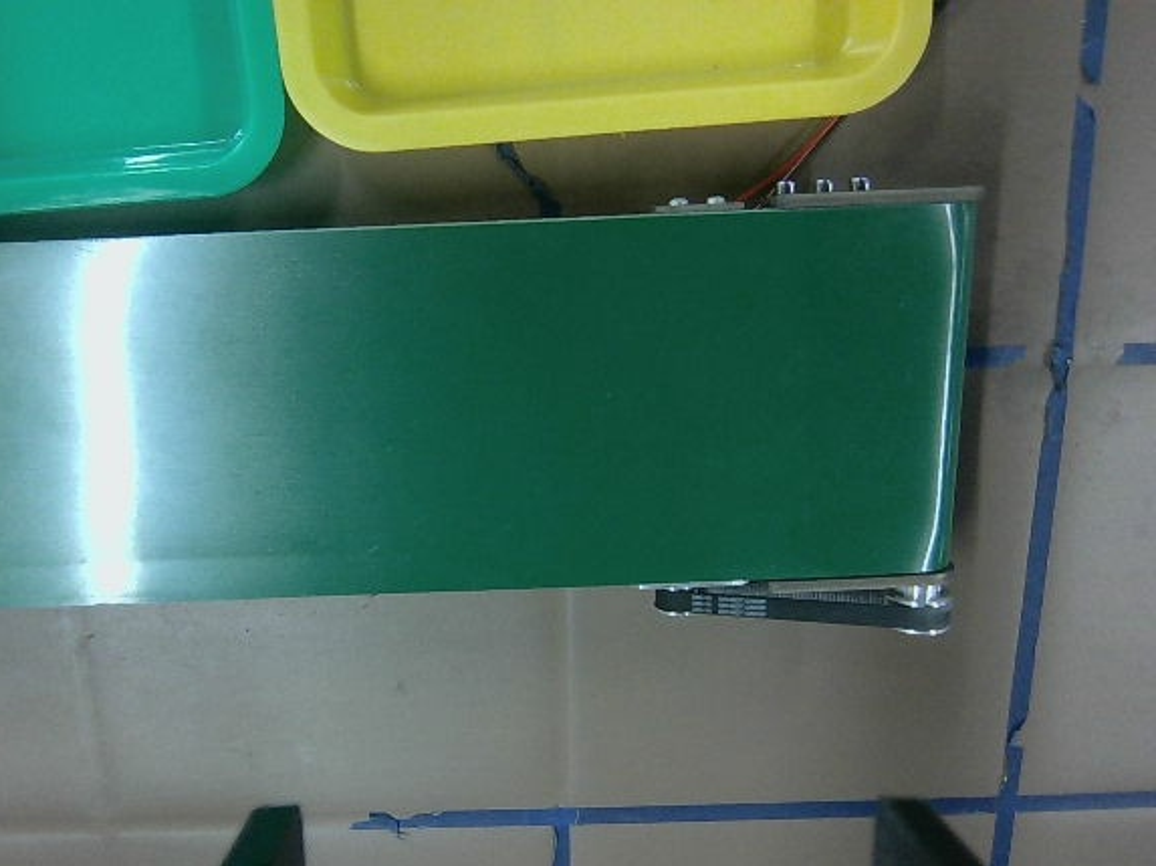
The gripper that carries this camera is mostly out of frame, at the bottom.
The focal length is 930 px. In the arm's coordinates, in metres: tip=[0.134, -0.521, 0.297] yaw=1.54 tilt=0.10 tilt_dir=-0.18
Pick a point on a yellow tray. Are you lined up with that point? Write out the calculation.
Yellow tray: pixel (386, 75)
Spot straight below the gripper: (553, 521)
Offset right in the picture ≈ -0.068 m
Offset up in the picture ≈ 0.186 m
Picture right, in the arm's axes = (cos(yaw), sin(yaw)) = (cos(1.54), sin(1.54)) = (0.031, 1.000)
Picture up, in the arm's axes = (-sin(yaw), cos(yaw)) = (-1.000, 0.031)
Move = offset right × picture right + offset up × picture up = -0.068 × (0.031, 1.000) + 0.186 × (-1.000, 0.031) = (-0.188, -0.062) m
New position = tip + move = (0.134, -0.521) + (-0.188, -0.062) = (-0.054, -0.583) m
Distance to move = √((-0.188)² + (-0.062)²) = 0.198 m
Lined up (within 0.02 m)? 0.198 ≥ 0.02, so no
